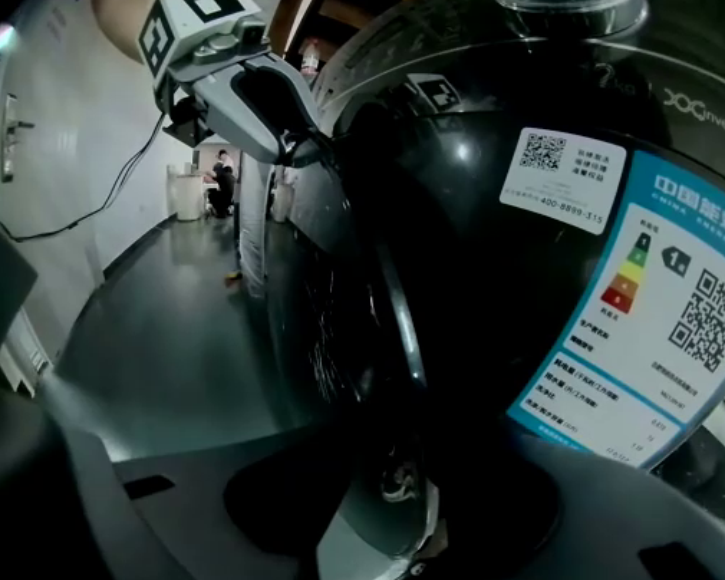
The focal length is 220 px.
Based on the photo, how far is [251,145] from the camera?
0.15 metres

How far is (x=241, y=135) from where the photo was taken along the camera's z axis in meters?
0.15

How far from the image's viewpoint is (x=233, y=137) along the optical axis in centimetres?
14.6

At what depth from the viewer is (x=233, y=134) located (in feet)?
0.47

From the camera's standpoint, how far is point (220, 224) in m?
2.92

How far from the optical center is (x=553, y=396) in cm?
5.7

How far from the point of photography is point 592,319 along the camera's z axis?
0.05 metres

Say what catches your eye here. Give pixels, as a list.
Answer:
- blue-edged energy label [661, 319]
